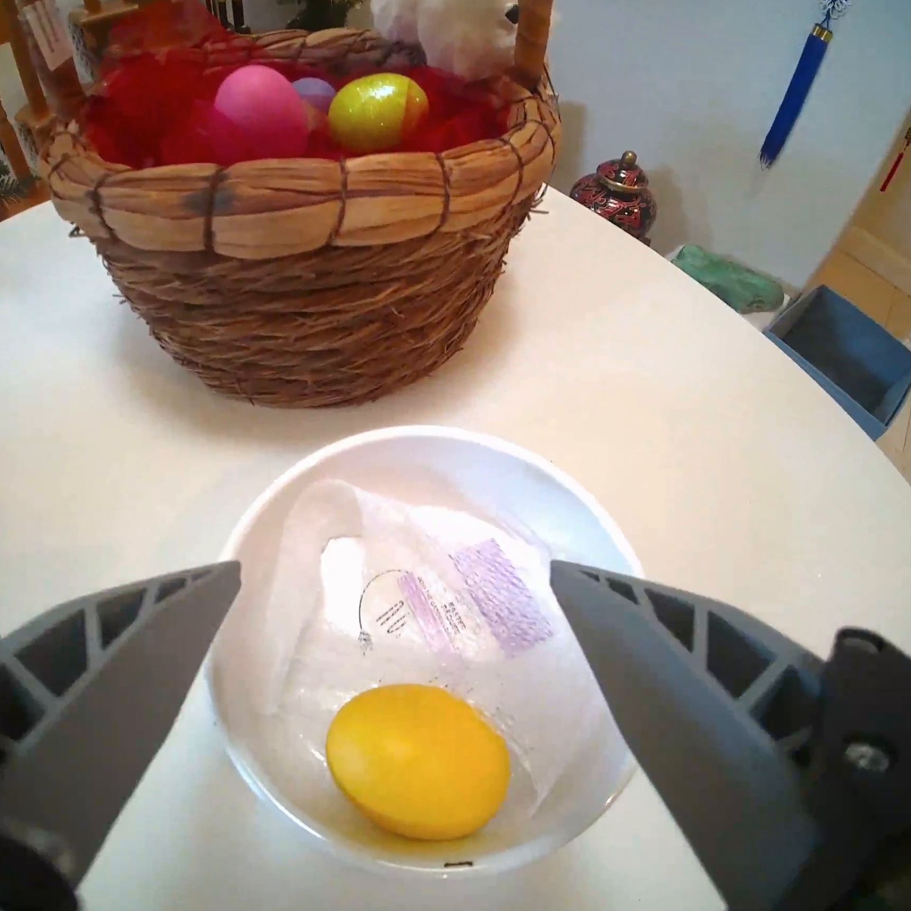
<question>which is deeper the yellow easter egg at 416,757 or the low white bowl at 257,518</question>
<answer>The farther one is the low white bowl.</answer>
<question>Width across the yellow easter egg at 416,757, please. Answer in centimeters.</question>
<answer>5.0 cm wide.</answer>
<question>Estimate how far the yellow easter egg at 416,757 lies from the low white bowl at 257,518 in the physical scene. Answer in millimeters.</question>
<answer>Roughly 86 mm in a straight line.</answer>
